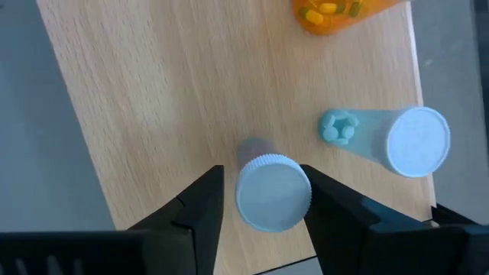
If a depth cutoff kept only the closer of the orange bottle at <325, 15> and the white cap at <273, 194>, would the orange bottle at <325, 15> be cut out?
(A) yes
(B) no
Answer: (A)
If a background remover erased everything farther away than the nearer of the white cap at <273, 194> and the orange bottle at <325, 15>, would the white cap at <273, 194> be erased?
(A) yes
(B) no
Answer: (B)
